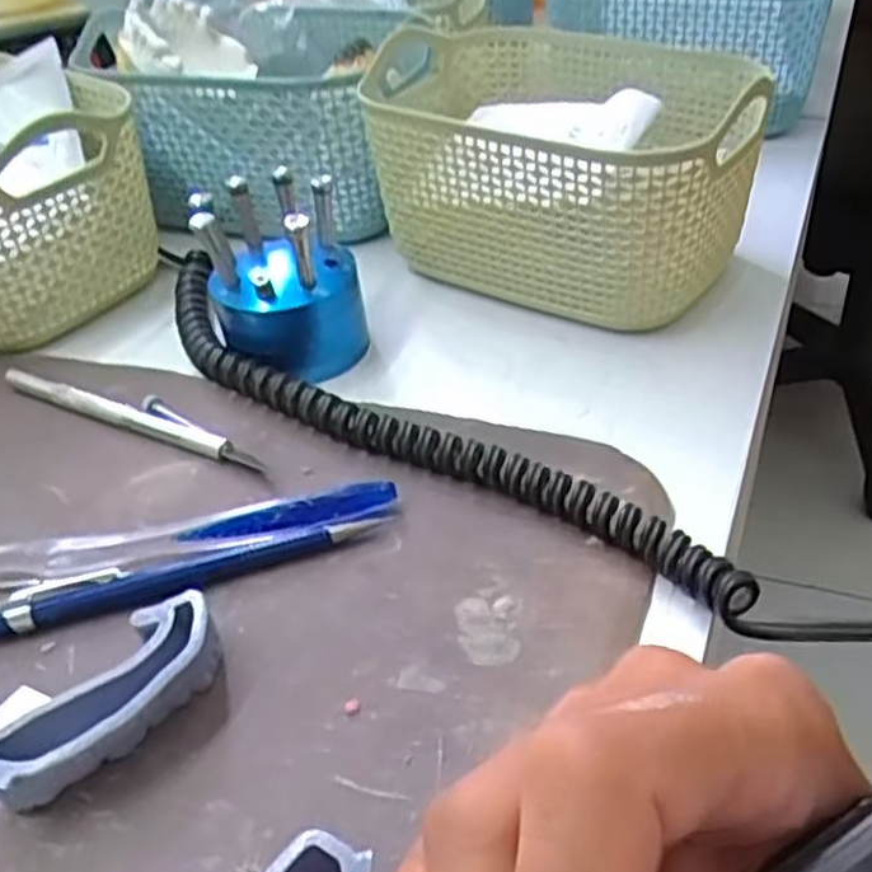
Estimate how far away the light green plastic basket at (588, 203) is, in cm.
41.3
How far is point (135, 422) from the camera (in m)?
0.344
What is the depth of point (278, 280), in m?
0.338
